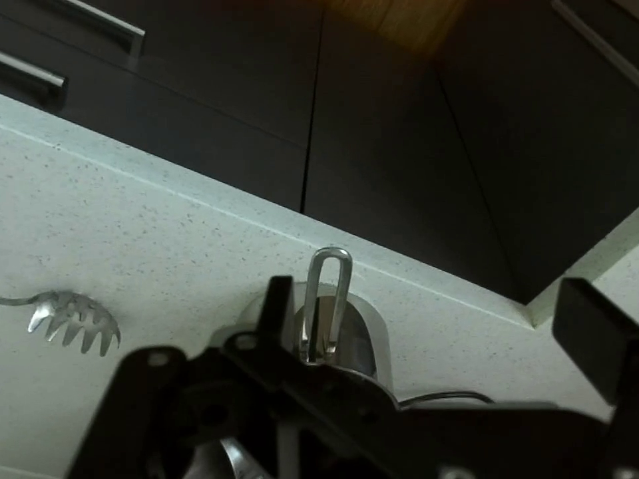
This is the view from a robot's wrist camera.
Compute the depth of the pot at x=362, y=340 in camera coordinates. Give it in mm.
435 mm.

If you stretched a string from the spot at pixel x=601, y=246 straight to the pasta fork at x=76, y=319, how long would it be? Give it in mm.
524 mm.

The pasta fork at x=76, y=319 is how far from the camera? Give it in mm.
503 mm.

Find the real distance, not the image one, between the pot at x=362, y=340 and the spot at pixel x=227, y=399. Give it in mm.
332 mm.

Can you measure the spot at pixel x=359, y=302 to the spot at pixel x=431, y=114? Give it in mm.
527 mm.

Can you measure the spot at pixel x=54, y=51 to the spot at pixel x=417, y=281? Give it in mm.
428 mm.

